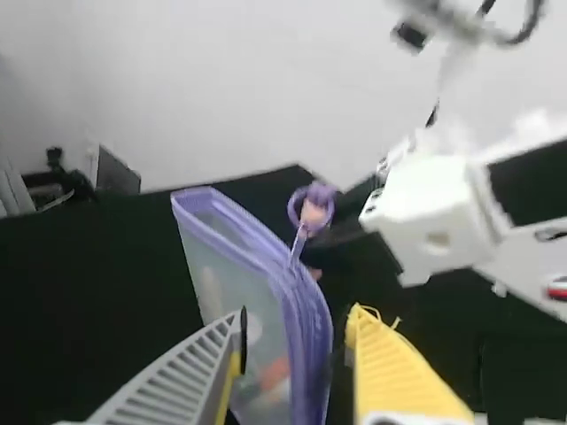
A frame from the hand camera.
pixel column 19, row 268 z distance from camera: 48 cm
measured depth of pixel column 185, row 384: 9 cm
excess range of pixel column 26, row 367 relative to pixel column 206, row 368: 27 cm
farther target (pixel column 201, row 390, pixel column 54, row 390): Pixel column 54, row 390
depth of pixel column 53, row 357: 38 cm
